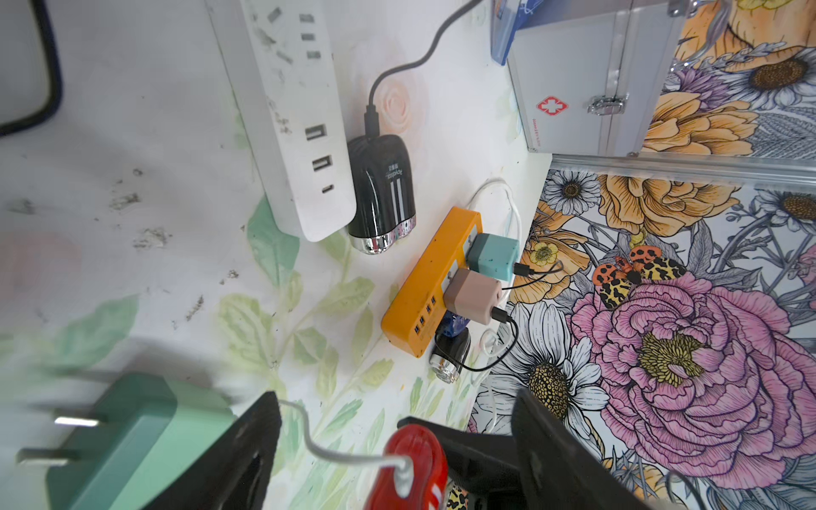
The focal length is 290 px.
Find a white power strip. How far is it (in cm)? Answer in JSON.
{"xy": [273, 34], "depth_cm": 11.4}
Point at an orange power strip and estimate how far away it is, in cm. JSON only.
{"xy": [415, 314], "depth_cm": 26.3}
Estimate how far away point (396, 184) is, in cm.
18.8
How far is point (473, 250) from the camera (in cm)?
31.8
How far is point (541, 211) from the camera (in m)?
0.744
